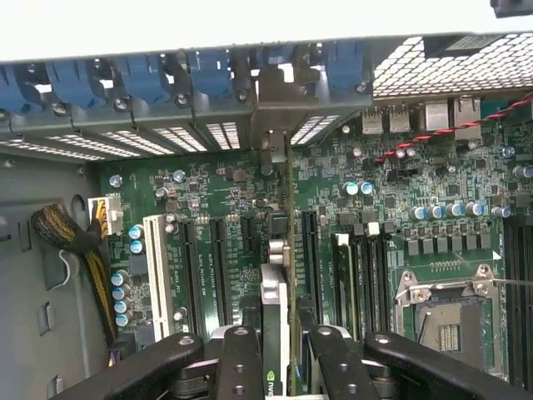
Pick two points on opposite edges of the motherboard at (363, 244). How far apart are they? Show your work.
Actual size: about 28.1 cm
Edges: (107, 244), (512, 244)
Size in pixels = 512 - 107 = 405 px
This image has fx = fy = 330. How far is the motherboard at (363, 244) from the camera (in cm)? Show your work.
Distance = focal length * actual size / size in pixels = 330 * 28.1 / 405 = 22.9 cm
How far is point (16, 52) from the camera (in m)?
0.067
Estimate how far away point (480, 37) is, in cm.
8.2
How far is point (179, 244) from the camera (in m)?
0.219
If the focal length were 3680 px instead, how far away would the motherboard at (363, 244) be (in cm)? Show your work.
Distance = focal length * actual size / size in pixels = 3680 * 28.1 / 405 = 255.3 cm
